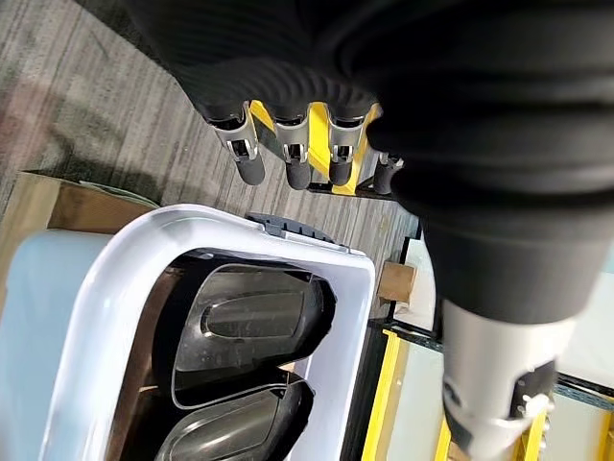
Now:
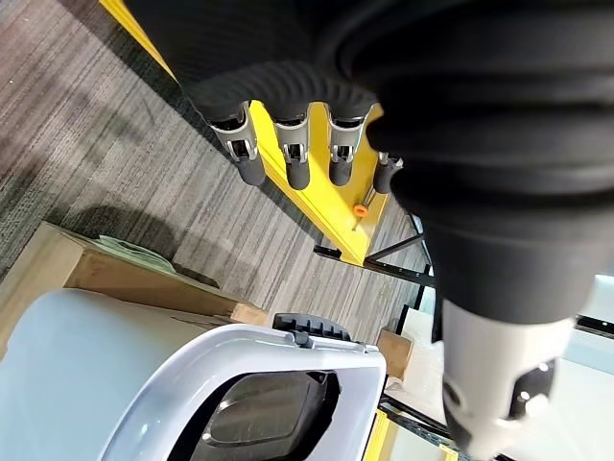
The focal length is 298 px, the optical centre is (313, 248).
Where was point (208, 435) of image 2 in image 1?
[206, 328]
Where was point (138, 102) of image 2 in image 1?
[87, 35]
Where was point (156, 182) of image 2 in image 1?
[125, 123]
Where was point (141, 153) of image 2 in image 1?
[102, 92]
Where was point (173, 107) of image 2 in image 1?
[124, 37]
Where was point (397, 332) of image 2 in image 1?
[400, 262]
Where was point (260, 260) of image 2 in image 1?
[251, 200]
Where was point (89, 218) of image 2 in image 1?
[66, 166]
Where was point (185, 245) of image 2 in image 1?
[170, 188]
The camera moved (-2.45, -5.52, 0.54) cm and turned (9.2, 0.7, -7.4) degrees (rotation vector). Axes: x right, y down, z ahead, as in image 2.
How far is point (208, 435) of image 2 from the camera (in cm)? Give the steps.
In image 1: (206, 328)
Lens distortion: small
Corrected for the turn = (206, 328) rotated by (-9.2, -0.7, 7.4) degrees = (183, 366)
Parallax in y = 366 - 435 = -69 px
Pixels from centre = 366 - 248 = 118 px
Depth = (focal length × move down - pixels from centre × move ahead) / parallax = (298 × (-5.52) - 118 × 0.54) / (-69) = (-1644.96 - 63.72) / (-69) = -1708.68 / (-69) = 24.8 cm
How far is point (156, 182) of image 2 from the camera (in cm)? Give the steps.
In image 1: (125, 123)
Lens distortion: small
Corrected for the turn = (125, 123) rotated by (-9.2, -0.7, 7.4) degrees = (145, 154)
Parallax in y = 154 - 182 = -28 px
Pixels from centre = 154 - 248 = -94 px
Depth = (focal length × move down - pixels from centre × move ahead) / parallax = (298 × (-5.52) - (-94) × 0.54) / (-28) = (-1644.96 - (-50.76)) / (-28) = -1594.2 / (-28) = 56.9 cm
